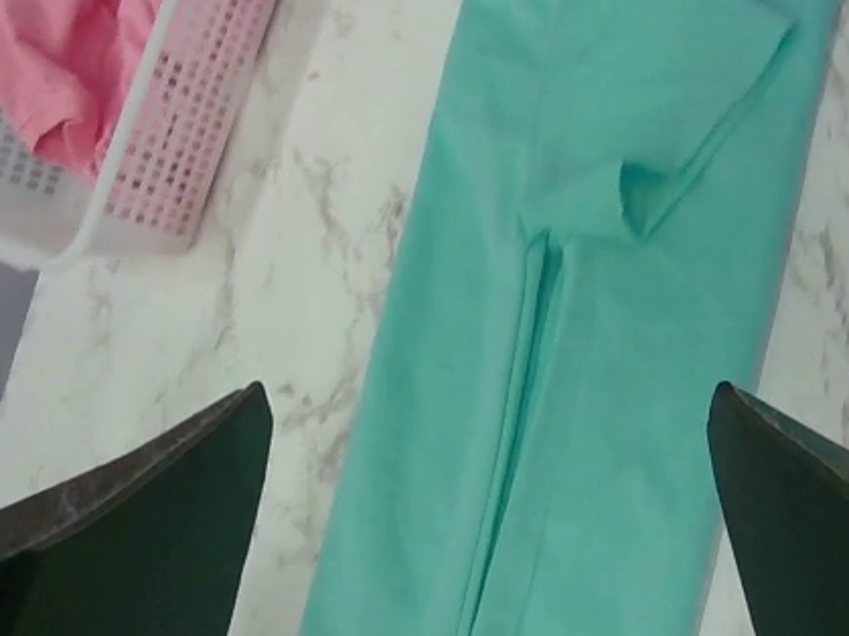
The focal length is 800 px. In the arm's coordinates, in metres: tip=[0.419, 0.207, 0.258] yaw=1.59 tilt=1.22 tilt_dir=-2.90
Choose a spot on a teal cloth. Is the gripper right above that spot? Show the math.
Teal cloth: at (507, 598)
Where the gripper would land: (772, 477)
Error right in the picture ≈ -0.138 m
Error up in the picture ≈ -0.055 m
Picture right, in the arm's axes = (cos(yaw), sin(yaw)) = (cos(1.59), sin(1.59)) = (-0.019, 1.000)
Picture up, in the arm's axes = (-sin(yaw), cos(yaw)) = (-1.000, -0.019)
Move = error right × picture right + error up × picture up = -0.138 × (-0.019, 1.000) + (-0.055) × (-1.000, -0.019) = (0.058, -0.137) m
Target = tip + move = (0.419, 0.207) + (0.058, -0.137) = (0.477, 0.070) m
Length of the move = √(0.058² + (-0.137)²) = 0.149 m
Lined up (within 0.02 m)? 0.149 ≥ 0.02, so no
